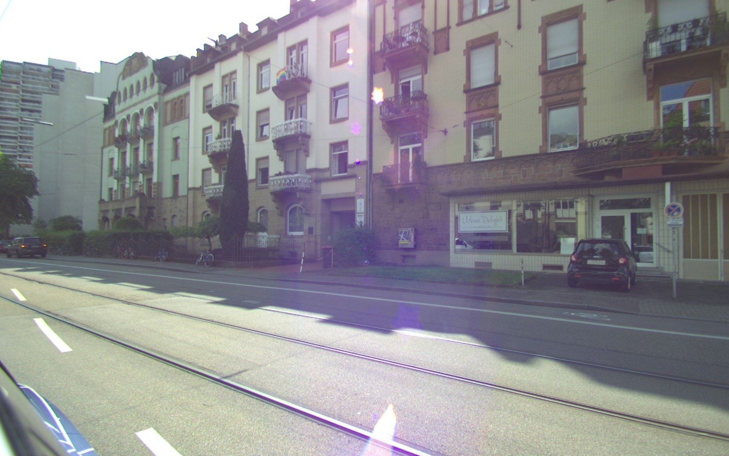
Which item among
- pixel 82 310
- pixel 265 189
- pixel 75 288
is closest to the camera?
pixel 82 310

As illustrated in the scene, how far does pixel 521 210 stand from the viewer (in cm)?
2057

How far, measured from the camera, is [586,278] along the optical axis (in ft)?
38.9

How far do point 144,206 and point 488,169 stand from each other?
31781 mm

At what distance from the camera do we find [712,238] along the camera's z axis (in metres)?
13.6

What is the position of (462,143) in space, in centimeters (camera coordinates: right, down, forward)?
(484, -401, 1894)

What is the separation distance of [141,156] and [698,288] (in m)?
43.1

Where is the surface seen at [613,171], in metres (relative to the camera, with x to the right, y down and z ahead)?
(9.61, -2.11, 14.92)

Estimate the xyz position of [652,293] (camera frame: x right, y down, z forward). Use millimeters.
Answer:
(8284, 1833, 11158)

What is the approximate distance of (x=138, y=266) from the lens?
884 inches

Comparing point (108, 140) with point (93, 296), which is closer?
point (93, 296)

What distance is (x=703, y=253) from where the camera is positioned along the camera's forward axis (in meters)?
13.8

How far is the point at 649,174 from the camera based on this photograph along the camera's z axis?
1385cm

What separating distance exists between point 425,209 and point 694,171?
1063 cm

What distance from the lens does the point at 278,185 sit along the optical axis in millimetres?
24581

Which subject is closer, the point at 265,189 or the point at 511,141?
the point at 511,141

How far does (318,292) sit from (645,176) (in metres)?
12.3

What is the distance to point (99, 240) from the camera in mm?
29905

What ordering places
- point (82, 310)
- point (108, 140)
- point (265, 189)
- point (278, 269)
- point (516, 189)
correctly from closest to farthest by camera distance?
point (82, 310)
point (516, 189)
point (278, 269)
point (265, 189)
point (108, 140)

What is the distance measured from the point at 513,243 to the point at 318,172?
1230cm

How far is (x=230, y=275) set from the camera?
58.2 ft

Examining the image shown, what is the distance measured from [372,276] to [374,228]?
7.04 m

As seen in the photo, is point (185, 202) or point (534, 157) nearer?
point (534, 157)
